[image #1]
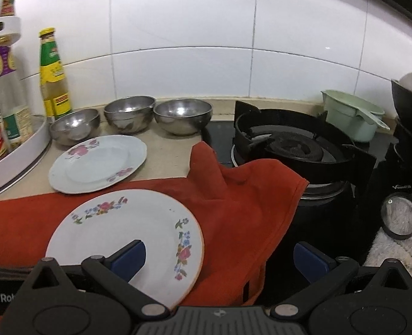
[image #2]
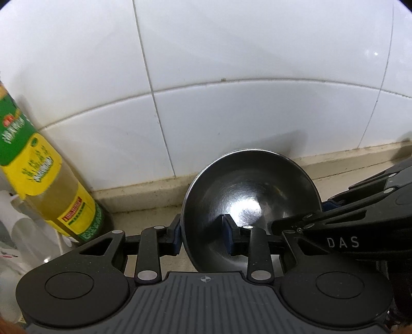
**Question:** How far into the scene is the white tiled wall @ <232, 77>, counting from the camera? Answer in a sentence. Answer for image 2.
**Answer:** As far as I can tell, the white tiled wall @ <232, 77> is 17.1 cm from the camera.

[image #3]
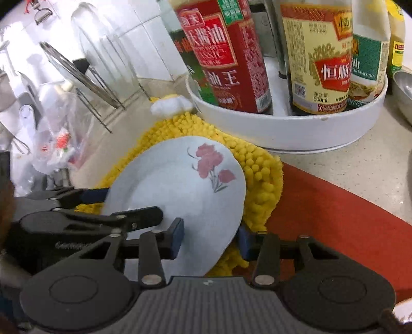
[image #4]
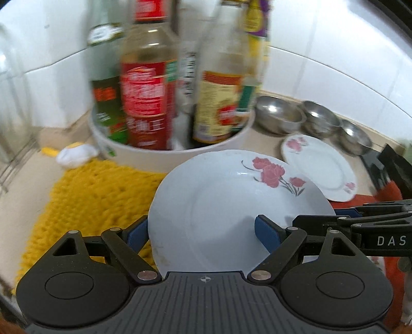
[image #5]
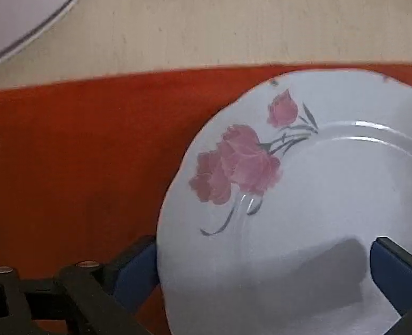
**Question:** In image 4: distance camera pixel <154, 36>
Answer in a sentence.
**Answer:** Pixel <154, 36> appears at a camera distance of 14.8 cm.

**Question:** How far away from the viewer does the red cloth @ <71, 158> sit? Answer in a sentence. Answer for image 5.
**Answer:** The red cloth @ <71, 158> is at a depth of 20.3 cm.

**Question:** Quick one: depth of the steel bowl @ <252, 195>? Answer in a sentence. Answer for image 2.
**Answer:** The distance from the camera to the steel bowl @ <252, 195> comes out to 16.6 cm.

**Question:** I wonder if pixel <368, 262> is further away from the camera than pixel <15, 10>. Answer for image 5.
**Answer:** No

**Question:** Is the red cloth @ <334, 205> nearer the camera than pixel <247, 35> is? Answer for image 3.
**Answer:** No

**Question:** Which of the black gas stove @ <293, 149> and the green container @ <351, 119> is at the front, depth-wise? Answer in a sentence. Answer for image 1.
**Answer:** When the black gas stove @ <293, 149> and the green container @ <351, 119> are compared by distance to the camera, the closer is the black gas stove.

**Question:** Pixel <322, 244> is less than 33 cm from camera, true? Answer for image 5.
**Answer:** Yes

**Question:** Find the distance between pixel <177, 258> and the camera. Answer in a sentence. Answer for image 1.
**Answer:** The distance from the camera to pixel <177, 258> is 20.2 cm.

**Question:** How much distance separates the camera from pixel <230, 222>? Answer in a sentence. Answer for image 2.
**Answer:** The estimated depth of pixel <230, 222> from the camera is 13.1 cm.

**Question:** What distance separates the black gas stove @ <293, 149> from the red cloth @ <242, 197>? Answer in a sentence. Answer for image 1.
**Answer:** The straight-line distance between the black gas stove @ <293, 149> and the red cloth @ <242, 197> is 16.1 cm.

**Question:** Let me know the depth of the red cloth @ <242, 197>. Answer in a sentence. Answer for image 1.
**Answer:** The estimated depth of the red cloth @ <242, 197> from the camera is 24.4 cm.

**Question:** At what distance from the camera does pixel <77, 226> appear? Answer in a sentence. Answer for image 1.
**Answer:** The distance from the camera to pixel <77, 226> comes out to 22.8 cm.

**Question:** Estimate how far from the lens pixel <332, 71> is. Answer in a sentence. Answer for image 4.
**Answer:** Seen from the camera, pixel <332, 71> lies at a depth of 37.1 cm.

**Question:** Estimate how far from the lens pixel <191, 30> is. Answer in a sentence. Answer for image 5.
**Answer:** The depth of pixel <191, 30> is 26.6 cm.

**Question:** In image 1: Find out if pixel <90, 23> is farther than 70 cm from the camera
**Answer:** No

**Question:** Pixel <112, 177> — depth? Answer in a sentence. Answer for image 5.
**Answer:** The camera sees pixel <112, 177> at a depth of 19.9 cm.

